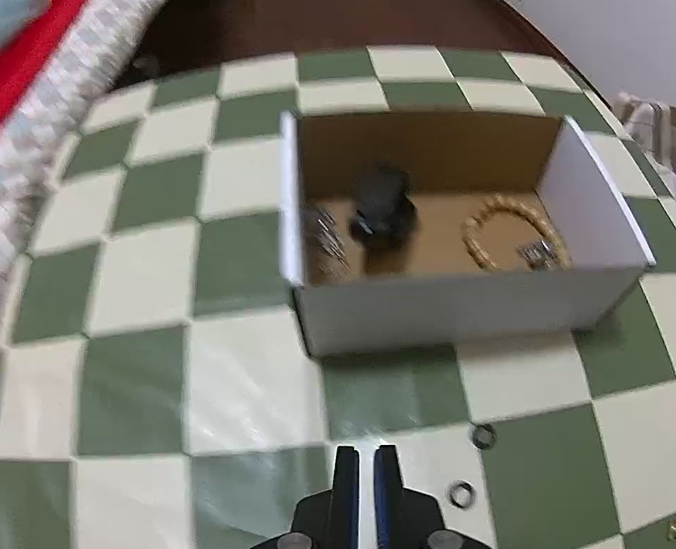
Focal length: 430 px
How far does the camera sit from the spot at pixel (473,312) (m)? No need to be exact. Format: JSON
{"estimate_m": 0.20}

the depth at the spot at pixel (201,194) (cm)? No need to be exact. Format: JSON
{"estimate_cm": 31}

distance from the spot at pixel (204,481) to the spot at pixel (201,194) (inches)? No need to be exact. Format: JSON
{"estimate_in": 8}

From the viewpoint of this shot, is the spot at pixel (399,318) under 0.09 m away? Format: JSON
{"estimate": false}

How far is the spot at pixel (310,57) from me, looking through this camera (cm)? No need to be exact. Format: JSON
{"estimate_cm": 42}

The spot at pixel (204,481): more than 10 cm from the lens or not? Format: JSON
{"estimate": true}

